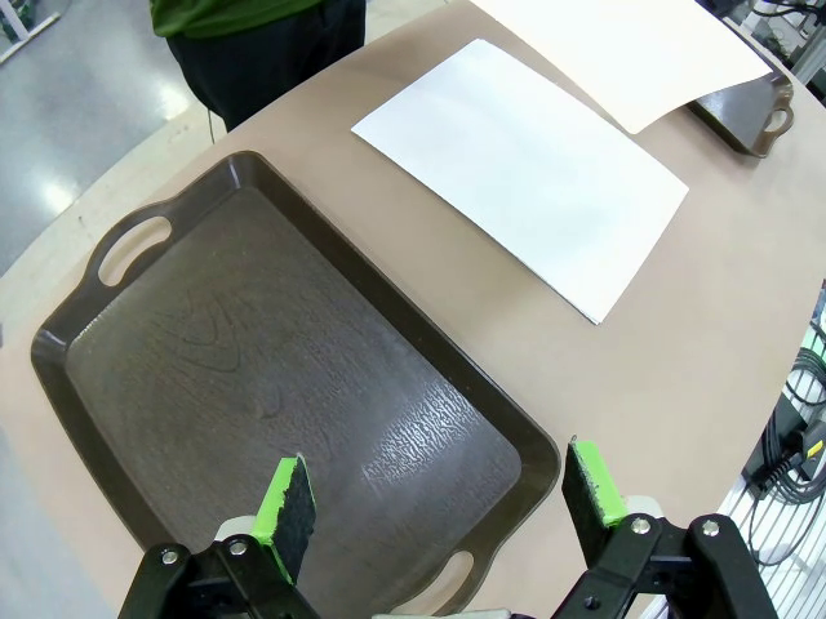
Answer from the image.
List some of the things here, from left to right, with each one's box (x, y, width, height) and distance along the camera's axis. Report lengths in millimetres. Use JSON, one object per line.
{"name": "brown serving tray", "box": [32, 152, 528, 467], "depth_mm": 362}
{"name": "white paper sheet", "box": [352, 40, 336, 284], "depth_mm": 426}
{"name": "brown serving tray", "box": [688, 31, 106, 128], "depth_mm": 483}
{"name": "black coiled cable", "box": [747, 321, 79, 246], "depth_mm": 469}

